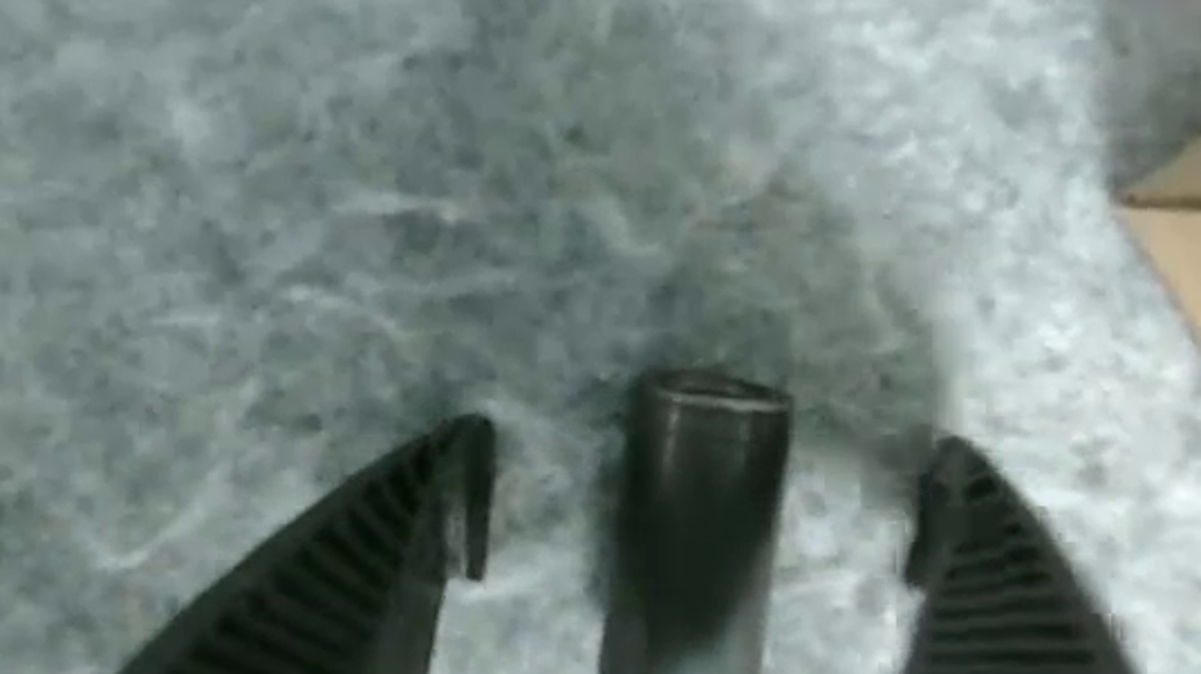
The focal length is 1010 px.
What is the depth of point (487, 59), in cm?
10.4
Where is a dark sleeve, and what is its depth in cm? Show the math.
Position in the image: (693, 534)
Edges: (612, 535), (772, 556)
Span in the image = sqrt((772 - 612)^2 + (556 - 535)^2) = 161 px
Actual span ≈ 1.6 cm
Distance = focal length * actual span / span in the image = 1010 * 1.6 / 161 = 10.0 cm
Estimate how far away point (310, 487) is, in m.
0.11
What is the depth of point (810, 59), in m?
0.11
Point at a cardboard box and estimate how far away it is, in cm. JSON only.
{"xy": [1199, 245], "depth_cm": 10.3}
